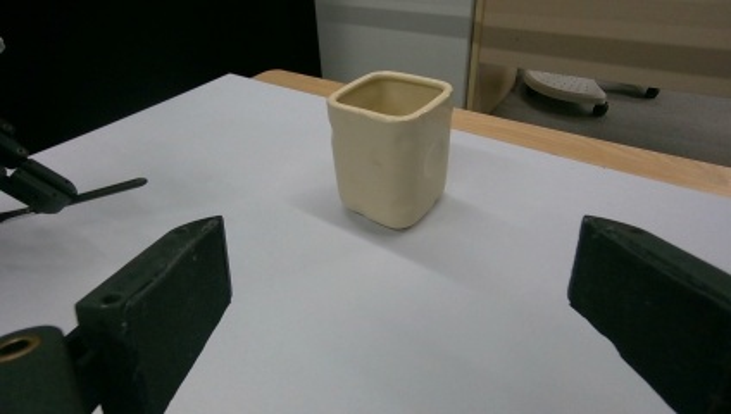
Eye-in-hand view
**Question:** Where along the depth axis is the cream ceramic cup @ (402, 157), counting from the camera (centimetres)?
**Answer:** 26.9 centimetres

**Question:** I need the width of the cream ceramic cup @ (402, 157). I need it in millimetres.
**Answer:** 93 millimetres

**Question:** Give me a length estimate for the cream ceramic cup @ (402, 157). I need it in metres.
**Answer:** 0.133 metres

